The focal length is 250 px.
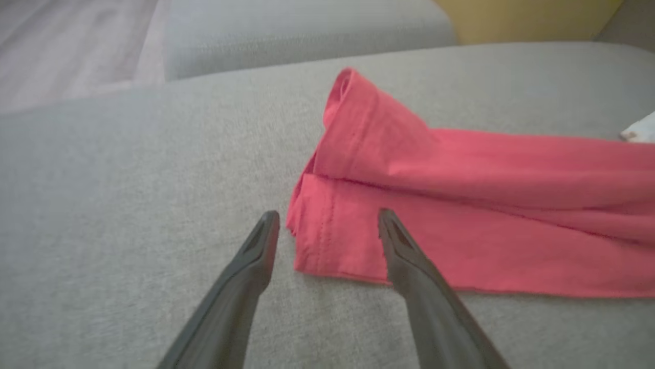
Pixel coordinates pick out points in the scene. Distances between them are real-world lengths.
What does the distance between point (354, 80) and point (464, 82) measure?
0.158 meters

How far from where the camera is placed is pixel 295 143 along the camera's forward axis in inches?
6.70

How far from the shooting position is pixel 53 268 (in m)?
0.118

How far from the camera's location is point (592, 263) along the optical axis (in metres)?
0.121

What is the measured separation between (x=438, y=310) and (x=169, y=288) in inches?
4.56

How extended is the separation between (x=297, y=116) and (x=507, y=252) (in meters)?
0.158

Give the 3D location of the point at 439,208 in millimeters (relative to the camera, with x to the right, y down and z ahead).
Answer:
(60, 7, 133)

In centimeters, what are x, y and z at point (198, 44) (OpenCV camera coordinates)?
(-19.6, -22.8, 37.1)

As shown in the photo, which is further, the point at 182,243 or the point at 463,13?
the point at 463,13

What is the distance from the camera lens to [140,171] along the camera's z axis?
154 mm

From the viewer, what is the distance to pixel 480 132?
0.161 meters

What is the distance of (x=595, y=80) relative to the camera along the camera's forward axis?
0.243 m

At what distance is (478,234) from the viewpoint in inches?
5.03

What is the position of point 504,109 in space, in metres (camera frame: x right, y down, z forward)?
(0.144, -0.070, 0.199)

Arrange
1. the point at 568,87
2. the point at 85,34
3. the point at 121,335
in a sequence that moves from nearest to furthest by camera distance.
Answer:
the point at 121,335, the point at 568,87, the point at 85,34

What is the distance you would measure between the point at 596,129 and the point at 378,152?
205 millimetres

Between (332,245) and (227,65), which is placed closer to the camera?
(332,245)

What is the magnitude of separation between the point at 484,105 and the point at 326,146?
0.528 feet

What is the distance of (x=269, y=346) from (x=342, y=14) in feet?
1.574

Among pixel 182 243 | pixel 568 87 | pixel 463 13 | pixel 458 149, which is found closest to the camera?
pixel 182 243

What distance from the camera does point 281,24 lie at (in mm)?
390

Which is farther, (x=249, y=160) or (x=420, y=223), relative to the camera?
(x=249, y=160)

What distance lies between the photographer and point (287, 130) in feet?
0.587
